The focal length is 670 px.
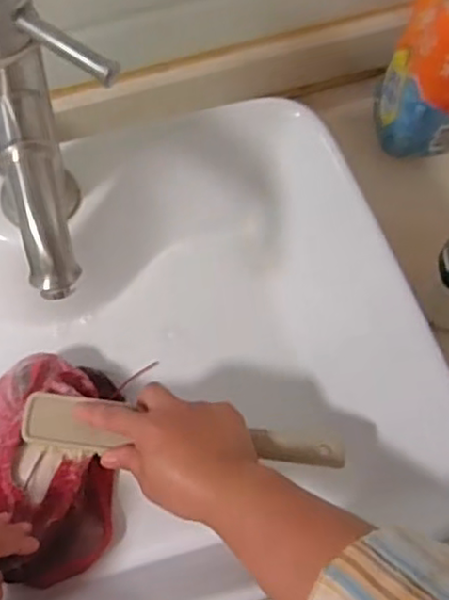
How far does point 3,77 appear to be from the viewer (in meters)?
0.384

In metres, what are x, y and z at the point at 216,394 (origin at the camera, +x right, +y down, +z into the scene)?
(-0.007, 0.081, 0.566)

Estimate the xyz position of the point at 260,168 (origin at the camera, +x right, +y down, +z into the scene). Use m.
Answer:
(0.028, -0.108, 0.596)

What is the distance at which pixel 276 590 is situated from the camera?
37.0cm

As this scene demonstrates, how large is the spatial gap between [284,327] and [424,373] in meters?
0.133

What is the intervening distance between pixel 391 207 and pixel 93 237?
32.7 cm

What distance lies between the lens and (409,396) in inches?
19.57

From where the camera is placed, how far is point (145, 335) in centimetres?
57.7

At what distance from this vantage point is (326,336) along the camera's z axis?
56.0cm

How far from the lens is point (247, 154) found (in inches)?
23.28

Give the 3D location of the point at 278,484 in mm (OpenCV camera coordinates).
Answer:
(33, 114, 406)

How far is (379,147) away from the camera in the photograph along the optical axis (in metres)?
0.731

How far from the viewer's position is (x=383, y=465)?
0.505 m

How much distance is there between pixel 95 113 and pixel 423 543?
0.468 meters

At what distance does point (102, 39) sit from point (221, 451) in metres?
0.427

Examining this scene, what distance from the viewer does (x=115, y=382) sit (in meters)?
0.558

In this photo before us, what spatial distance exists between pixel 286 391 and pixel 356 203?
0.155 m

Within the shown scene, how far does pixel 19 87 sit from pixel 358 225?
10.54 inches
